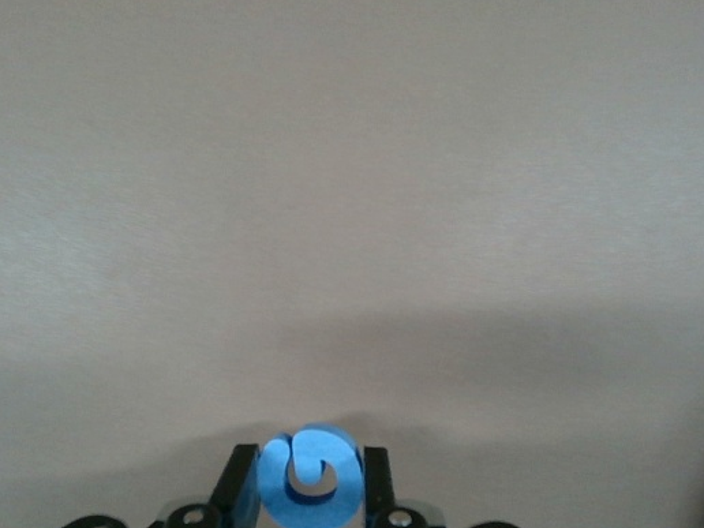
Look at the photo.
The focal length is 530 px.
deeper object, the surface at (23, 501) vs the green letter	green letter not found
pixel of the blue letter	(309, 479)
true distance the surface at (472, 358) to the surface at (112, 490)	13.9 centimetres
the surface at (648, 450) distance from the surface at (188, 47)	23.1 centimetres
